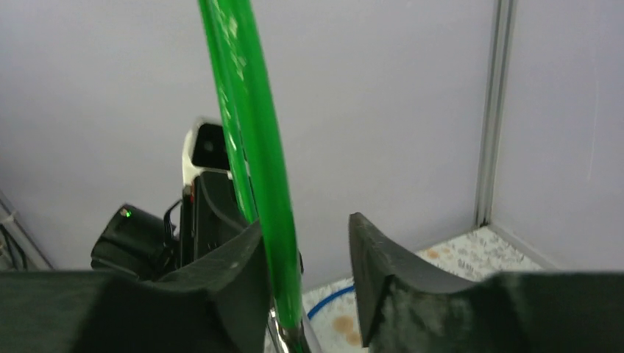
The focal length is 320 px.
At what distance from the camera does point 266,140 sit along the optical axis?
0.090m

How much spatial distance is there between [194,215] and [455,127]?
693mm

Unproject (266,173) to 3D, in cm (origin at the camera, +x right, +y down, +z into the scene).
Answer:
(-1.4, -0.2, 9.4)

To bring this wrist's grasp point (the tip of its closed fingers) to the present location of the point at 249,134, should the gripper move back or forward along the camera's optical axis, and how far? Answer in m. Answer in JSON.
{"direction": "back", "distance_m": 0.060}

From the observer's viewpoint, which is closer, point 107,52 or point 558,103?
point 107,52

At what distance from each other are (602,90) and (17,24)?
93.1 centimetres

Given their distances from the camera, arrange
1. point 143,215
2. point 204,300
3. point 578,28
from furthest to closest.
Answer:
point 578,28
point 143,215
point 204,300

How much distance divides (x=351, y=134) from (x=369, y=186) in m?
0.145

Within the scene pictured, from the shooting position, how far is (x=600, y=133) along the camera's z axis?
1.844 feet

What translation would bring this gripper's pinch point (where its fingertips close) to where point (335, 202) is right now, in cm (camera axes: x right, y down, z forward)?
(4.8, 3.5, 60.5)

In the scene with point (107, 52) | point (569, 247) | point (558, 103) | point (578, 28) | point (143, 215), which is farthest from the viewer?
point (569, 247)

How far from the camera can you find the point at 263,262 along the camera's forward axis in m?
0.105

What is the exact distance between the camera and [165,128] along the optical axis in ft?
1.879

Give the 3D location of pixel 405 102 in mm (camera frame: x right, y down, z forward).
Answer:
(199, -170, 696)

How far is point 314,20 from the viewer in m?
0.570

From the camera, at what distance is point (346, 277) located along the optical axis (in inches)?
32.29

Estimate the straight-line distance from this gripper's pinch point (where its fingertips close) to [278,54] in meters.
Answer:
0.497

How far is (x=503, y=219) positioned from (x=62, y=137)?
3.287 ft

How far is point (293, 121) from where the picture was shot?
25.15 inches

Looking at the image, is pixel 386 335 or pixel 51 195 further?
pixel 51 195

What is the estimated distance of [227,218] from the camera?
216 millimetres

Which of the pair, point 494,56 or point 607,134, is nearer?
point 607,134

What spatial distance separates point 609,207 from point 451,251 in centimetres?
33.2

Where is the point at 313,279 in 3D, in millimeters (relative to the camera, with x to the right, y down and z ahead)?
(-5, 261, 839)

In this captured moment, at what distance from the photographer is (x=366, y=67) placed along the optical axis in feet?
2.084

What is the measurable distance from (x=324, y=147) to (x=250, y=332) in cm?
61.0

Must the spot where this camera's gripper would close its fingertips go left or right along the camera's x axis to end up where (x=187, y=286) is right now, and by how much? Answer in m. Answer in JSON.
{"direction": "left", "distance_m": 0.025}
